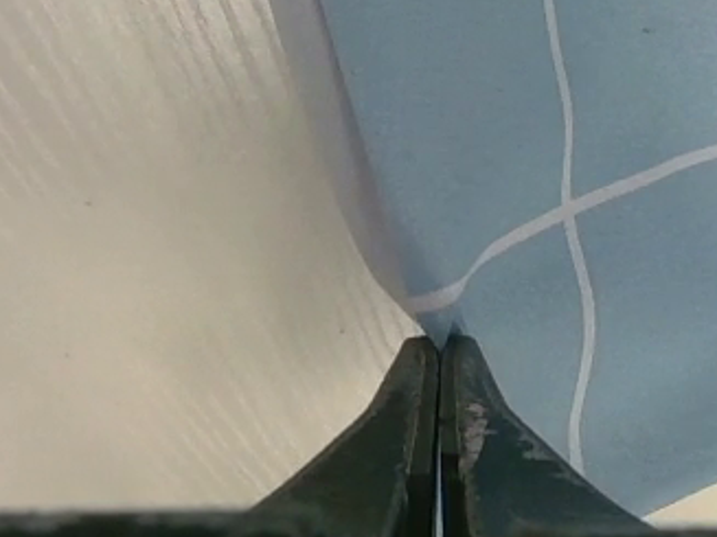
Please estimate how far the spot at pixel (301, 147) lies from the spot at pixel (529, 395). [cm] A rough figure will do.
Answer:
8 cm
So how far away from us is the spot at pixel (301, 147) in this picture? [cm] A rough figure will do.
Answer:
18 cm
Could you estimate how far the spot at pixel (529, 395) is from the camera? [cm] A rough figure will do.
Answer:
21 cm
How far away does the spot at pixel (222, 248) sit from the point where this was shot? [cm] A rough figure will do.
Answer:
20 cm
